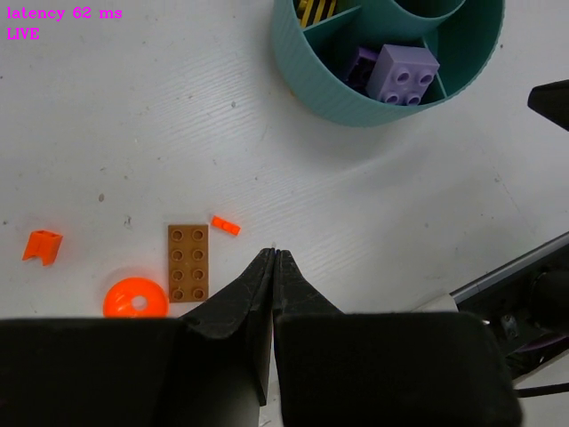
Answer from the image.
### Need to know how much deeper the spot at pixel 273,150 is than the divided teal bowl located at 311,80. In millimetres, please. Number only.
68

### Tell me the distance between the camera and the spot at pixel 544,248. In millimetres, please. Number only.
363

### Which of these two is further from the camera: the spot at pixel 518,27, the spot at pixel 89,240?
spot at pixel 518,27

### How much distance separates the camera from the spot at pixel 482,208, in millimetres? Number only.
344

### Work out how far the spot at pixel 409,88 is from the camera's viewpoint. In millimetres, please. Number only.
215

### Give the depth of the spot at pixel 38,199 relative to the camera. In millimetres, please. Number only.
264

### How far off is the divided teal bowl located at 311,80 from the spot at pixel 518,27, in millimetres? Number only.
258

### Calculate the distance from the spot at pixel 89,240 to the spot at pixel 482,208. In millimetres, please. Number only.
359

